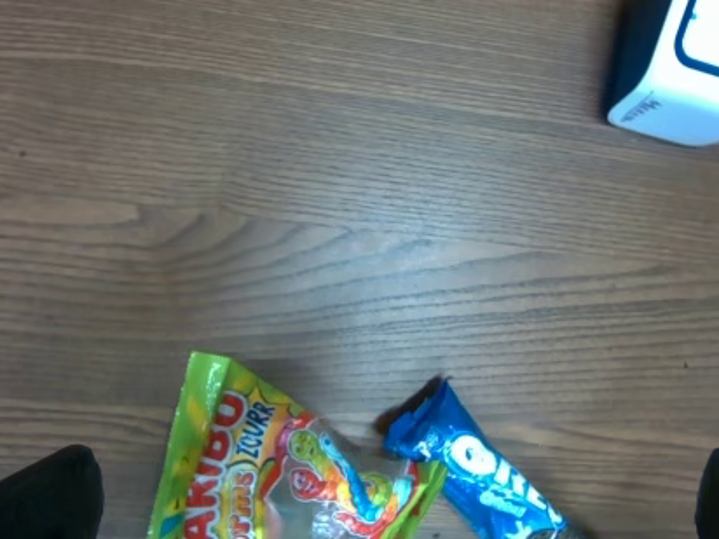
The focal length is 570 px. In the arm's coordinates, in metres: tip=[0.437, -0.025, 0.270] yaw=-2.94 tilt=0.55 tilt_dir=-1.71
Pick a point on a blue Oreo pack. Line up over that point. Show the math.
Blue Oreo pack: pixel (519, 524)
Where the gripper would land: (302, 356)
Error right in the image ≈ 0.133 m
Error up in the image ≈ -0.103 m
Image right, in the arm's axes = (cos(yaw), sin(yaw)) = (cos(-2.94), sin(-2.94)) = (-0.980, -0.200)
Image up, in the arm's axes = (-sin(yaw), cos(yaw)) = (0.200, -0.980)
Move = error right · image right + error up · image up = 0.133 · (-0.980, -0.200) + (-0.103) · (0.200, -0.980) = (-0.151, 0.074) m
Target = tip + move = (0.437, -0.025) + (-0.151, 0.074) = (0.286, 0.049) m
Length of the move = √((-0.151)² + 0.074²) = 0.168 m
Lined up already (within 0.02 m)? 0.168 ≥ 0.02, so no
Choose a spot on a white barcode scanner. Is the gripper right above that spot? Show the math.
White barcode scanner: pixel (716, 13)
Where the gripper would land: (302, 356)
Error right in the image ≈ 0.241 m
Error up in the image ≈ 0.214 m
Image right, in the arm's axes = (cos(yaw), sin(yaw)) = (cos(-2.94), sin(-2.94)) = (-0.980, -0.200)
Image up, in the arm's axes = (-sin(yaw), cos(yaw)) = (0.200, -0.980)
Move = error right · image right + error up · image up = 0.241 · (-0.980, -0.200) + 0.214 · (0.200, -0.980) = (-0.193, -0.258) m
Target = tip + move = (0.437, -0.025) + (-0.193, -0.258) = (0.244, -0.283) m
Length of the move = √((-0.193)² + (-0.258)²) = 0.322 m
Lined up (within 0.02 m)? 0.322 ≥ 0.02, so no
